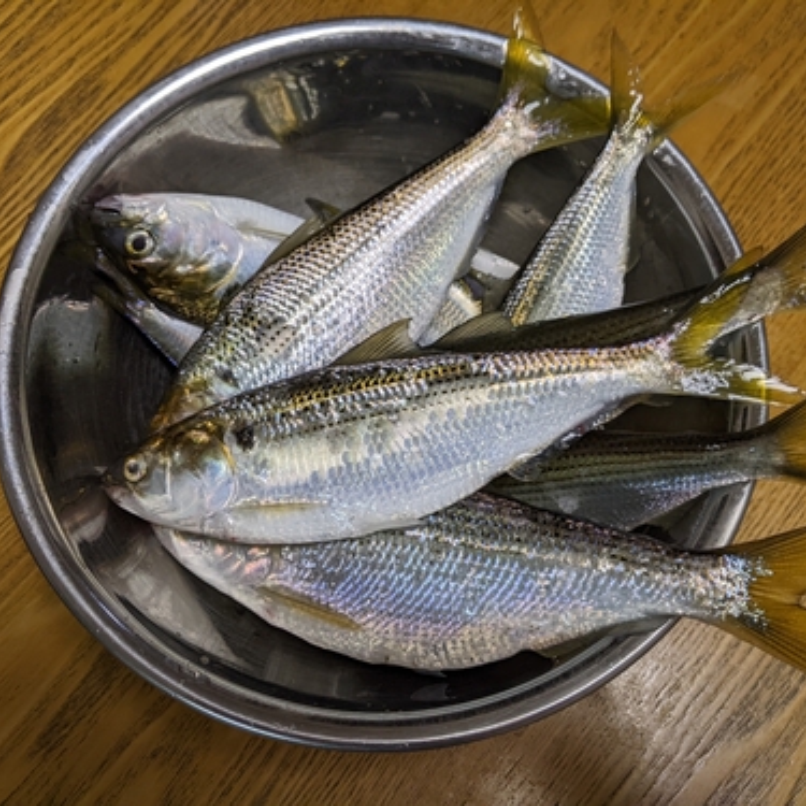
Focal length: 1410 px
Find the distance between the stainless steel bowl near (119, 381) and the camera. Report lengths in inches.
20.9 inches from the camera.
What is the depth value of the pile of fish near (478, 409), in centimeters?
I'd say 47.5 centimeters.
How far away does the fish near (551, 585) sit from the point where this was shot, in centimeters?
The fish near (551, 585) sits about 48.5 centimeters away.
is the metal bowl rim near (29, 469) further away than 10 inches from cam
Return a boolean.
true
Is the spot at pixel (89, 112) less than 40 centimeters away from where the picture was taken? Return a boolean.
false
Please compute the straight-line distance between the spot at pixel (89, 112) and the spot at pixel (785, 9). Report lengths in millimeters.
roughly 304 millimeters
